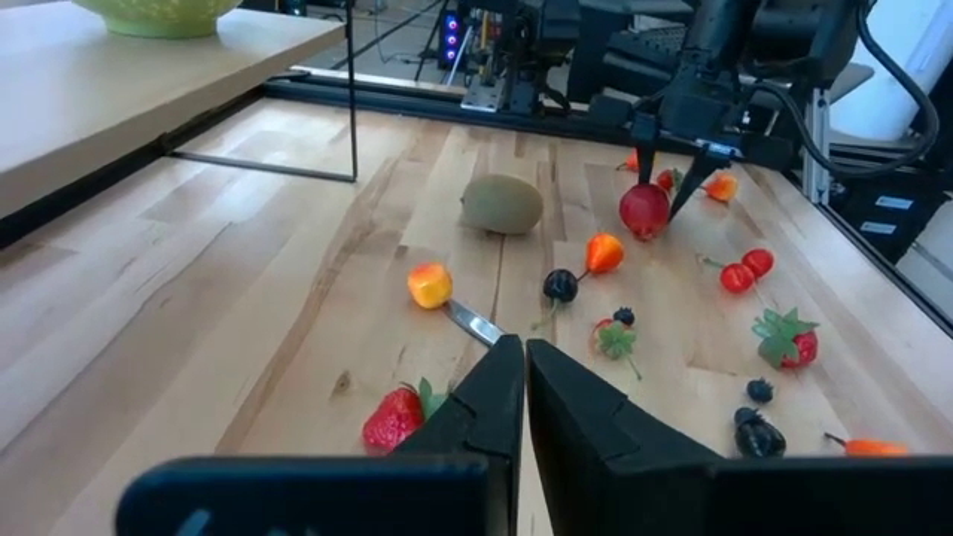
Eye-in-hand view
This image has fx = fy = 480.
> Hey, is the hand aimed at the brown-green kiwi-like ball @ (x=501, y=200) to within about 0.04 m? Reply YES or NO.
YES
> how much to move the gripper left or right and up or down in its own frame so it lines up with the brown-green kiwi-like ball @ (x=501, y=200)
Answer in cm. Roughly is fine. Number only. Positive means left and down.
-1, 3
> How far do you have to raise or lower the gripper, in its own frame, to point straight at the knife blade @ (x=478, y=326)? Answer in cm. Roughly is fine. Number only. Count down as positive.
9
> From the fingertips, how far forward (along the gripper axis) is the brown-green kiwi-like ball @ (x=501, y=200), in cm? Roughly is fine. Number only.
32
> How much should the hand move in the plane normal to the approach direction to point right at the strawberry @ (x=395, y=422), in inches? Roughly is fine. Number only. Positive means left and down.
2, 4
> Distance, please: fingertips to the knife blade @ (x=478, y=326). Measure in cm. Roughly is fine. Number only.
22
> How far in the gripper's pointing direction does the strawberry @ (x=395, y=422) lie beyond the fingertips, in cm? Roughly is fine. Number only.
10
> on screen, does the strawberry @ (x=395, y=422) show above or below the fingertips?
below
